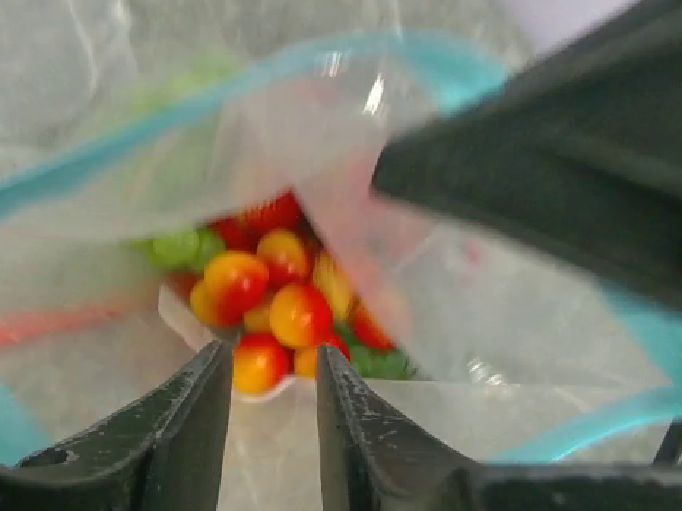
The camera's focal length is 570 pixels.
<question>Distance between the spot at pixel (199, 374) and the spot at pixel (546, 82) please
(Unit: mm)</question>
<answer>89</answer>
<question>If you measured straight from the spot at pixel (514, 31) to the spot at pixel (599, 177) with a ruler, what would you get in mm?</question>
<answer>497</answer>
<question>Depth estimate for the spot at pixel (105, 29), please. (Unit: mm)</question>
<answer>322</answer>
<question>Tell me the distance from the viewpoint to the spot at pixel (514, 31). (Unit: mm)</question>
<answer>562</answer>
